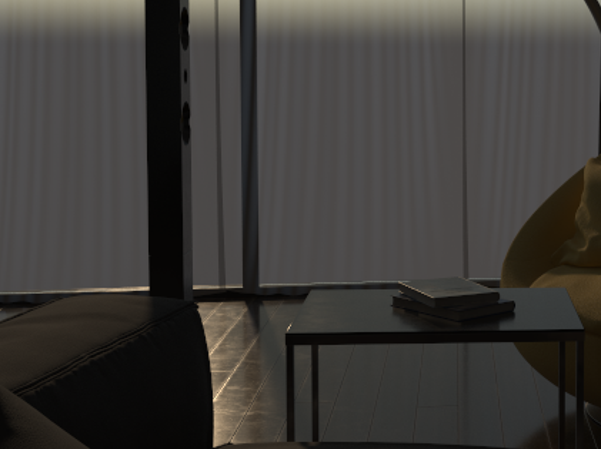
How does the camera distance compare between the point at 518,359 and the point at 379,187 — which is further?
the point at 379,187

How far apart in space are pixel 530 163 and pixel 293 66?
1171 mm

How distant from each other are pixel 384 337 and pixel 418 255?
330cm

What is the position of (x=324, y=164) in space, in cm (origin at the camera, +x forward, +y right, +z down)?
(579, 11, -27)

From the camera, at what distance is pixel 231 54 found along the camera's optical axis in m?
5.74

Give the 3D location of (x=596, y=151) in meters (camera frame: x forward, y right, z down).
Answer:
(5.74, 1.36, -0.33)

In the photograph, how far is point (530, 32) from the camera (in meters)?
5.70

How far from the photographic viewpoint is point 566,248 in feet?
13.7

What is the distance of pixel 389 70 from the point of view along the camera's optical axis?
573 cm

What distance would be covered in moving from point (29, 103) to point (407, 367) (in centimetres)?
225

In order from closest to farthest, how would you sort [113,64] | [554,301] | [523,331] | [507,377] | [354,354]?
[523,331] → [554,301] → [507,377] → [354,354] → [113,64]

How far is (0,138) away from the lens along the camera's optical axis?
580 centimetres

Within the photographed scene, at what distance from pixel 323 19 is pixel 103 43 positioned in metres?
0.95

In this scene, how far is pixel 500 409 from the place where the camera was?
13.0 feet

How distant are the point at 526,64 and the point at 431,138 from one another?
1.82 ft

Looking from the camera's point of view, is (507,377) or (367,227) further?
(367,227)

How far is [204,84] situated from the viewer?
18.8 feet

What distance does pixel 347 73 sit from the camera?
5753 mm

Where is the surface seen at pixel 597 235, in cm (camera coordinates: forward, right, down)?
(399, 95, 4)

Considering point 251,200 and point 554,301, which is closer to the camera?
point 554,301

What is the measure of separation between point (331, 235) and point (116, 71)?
118 centimetres

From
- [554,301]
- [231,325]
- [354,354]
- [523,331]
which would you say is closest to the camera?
[523,331]

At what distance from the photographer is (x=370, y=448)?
226 cm
